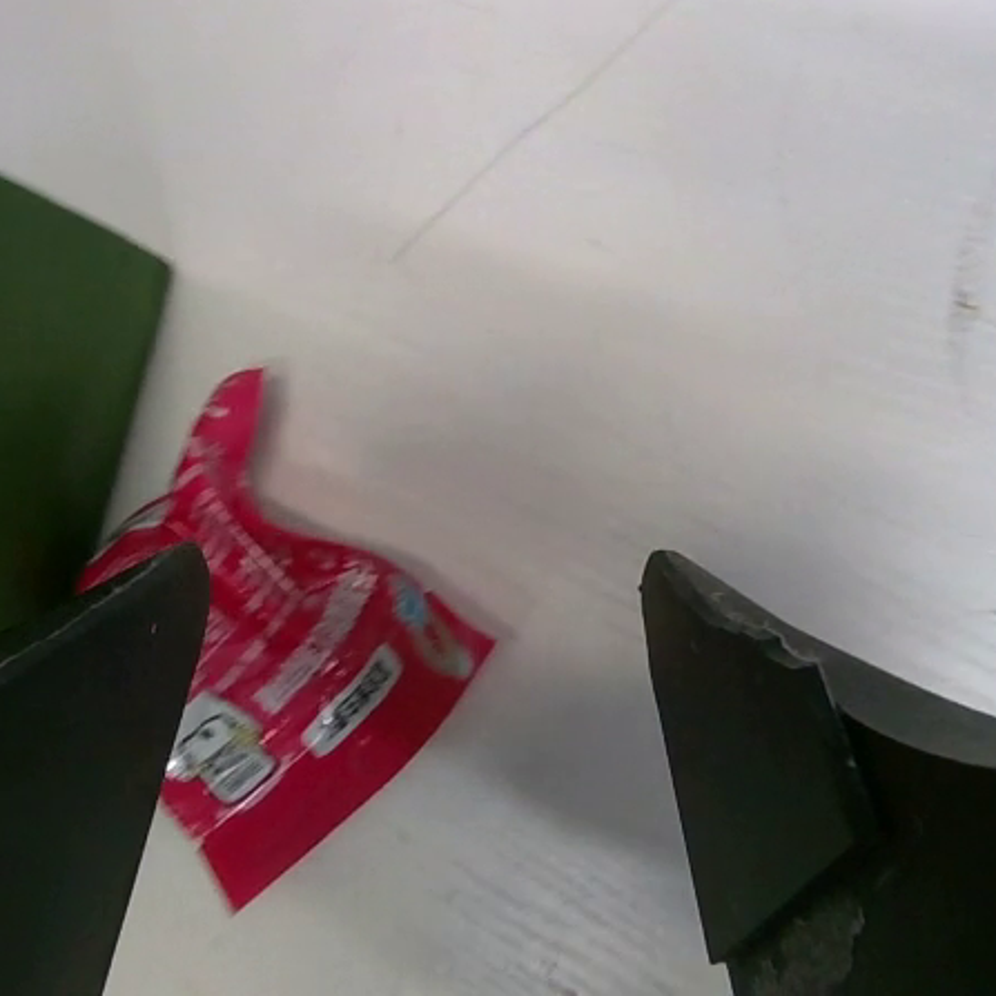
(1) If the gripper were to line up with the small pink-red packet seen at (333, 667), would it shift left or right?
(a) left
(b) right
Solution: (a) left
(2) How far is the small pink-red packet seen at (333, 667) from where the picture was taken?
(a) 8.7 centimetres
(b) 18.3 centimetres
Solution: (b) 18.3 centimetres
